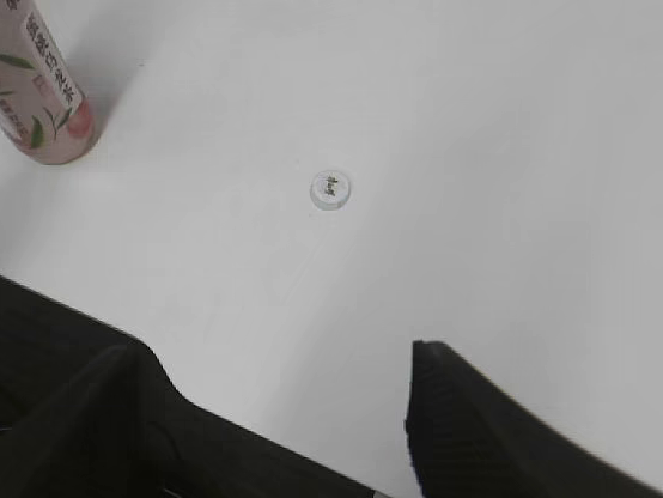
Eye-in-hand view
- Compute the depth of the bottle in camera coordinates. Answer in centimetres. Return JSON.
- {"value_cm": 33.7}
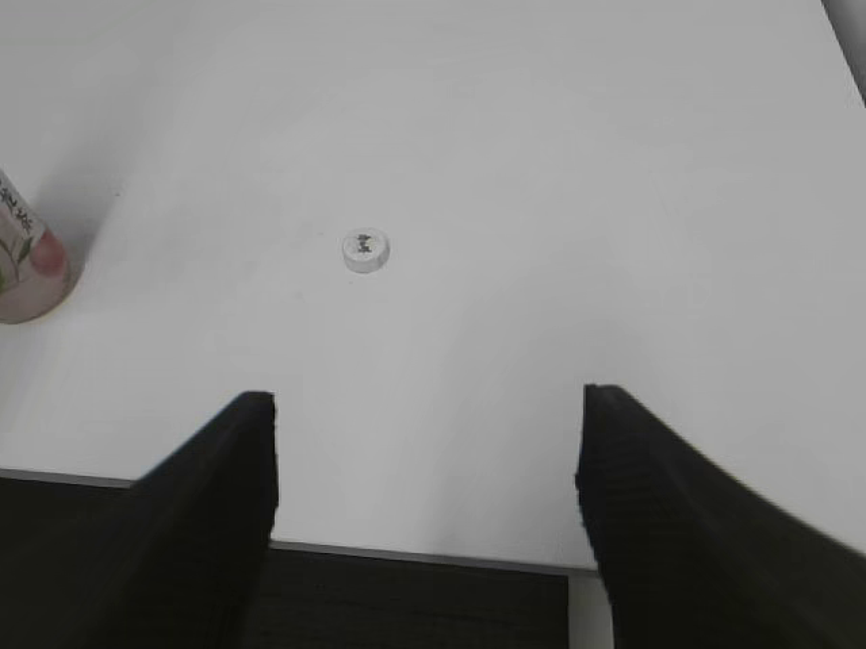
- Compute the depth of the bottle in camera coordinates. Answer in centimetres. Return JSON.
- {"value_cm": 39.7}
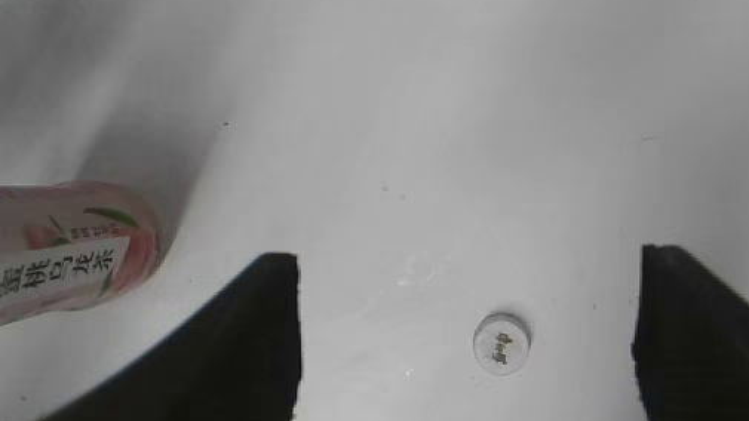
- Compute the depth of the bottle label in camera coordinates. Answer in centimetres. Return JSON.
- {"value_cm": 29.6}
